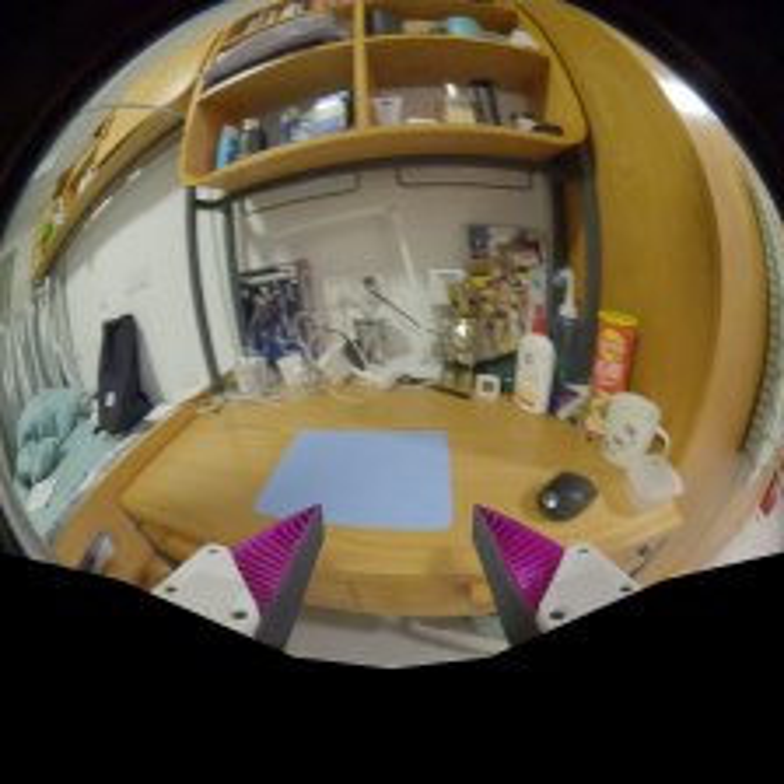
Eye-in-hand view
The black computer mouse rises 4.0 centimeters from the table.
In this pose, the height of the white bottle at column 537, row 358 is 13.9 centimeters.
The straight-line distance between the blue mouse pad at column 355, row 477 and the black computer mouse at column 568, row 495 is 28.5 centimeters.
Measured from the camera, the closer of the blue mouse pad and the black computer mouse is the black computer mouse.
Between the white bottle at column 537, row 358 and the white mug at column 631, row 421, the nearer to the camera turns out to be the white mug.
